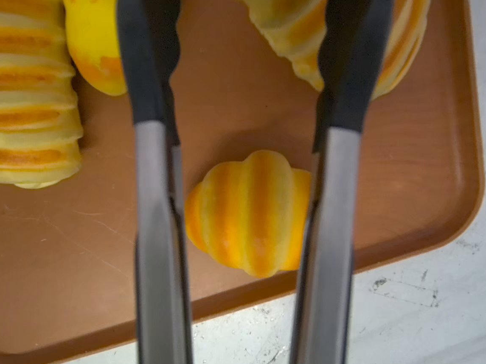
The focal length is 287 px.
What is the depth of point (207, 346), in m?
0.224
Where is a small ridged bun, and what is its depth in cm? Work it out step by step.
Location: (247, 214)
Edges: (237, 268), (254, 151)
Size in pixels = √((254 − 237)² + (268 − 151)²) = 118 px
True size ≈ 6.2 cm
Distance from the camera = focal length × true size ÷ size in pixels = 287 × 6.2 ÷ 118 = 15.1 cm
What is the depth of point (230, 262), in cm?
16.0
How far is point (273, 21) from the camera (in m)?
0.129
